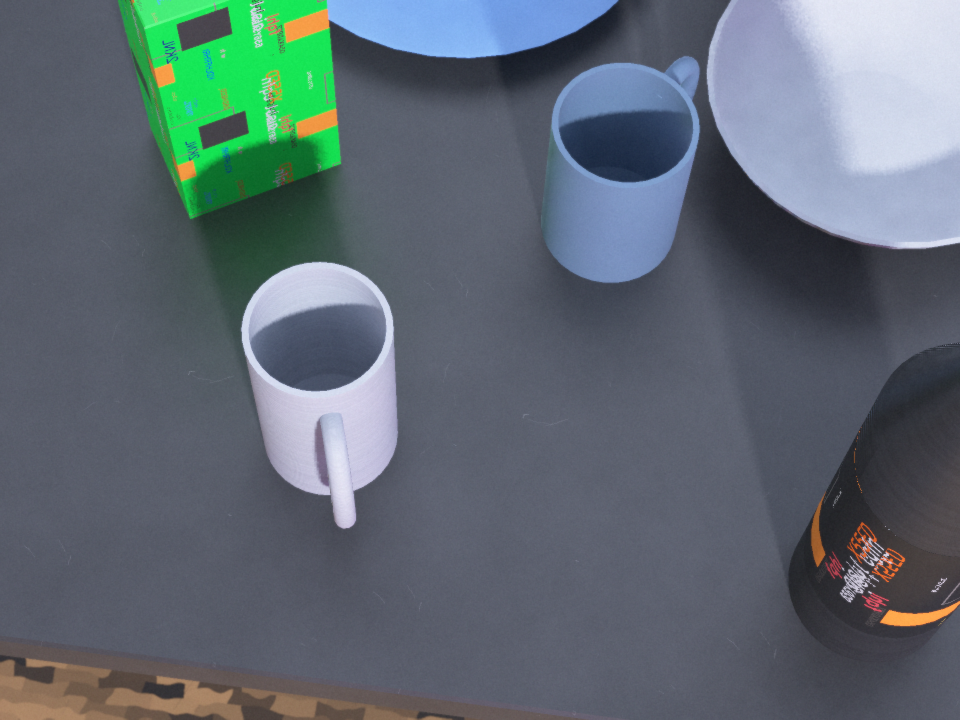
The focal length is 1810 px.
1. How far are the surface at x=935, y=696 and the mug @ x=323, y=351 from each other (cm)? No need to be exact. Just the number.
33
2. What's the z-distance of the surface at x=853, y=656 from the camera (cm)? No need to be exact. Just the number.
84
3. Please tell me the depth of the mug @ x=323, y=351 as seen from the camera. Give it in cm. No need to be exact. Just the number.
87
4. What's the camera's distance to the surface at x=935, y=696 (cm)? No need to be exact. Just the number.
84
5. Quick one: depth of the surface at x=596, y=710 (cm)? No need to be exact. Just the number.
83
6. Please determine how far apart the surface at x=905, y=154 and the surface at x=849, y=588 are. Give it in cm. No need to be exact. Just the number.
28
7. What is the distance between the camera and the surface at x=902, y=484 (cm)? No need to be exact. Just the number.
68
8. Can you estimate how far the surface at x=927, y=197 is from the surface at x=902, y=484 (cm)? No need to be exact. Just the number.
31
